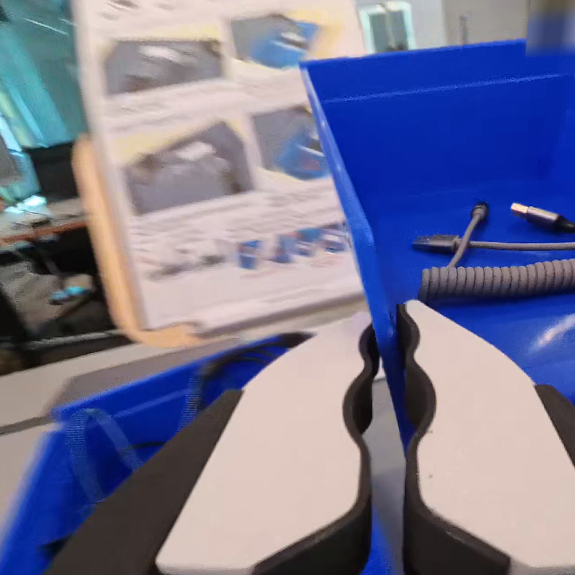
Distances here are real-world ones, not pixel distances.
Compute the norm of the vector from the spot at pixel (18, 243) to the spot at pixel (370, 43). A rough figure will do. 80 inches
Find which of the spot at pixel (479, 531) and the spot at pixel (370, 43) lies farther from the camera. the spot at pixel (370, 43)
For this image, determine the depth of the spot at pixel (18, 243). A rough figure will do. 111 inches
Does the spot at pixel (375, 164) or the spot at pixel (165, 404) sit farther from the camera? the spot at pixel (165, 404)
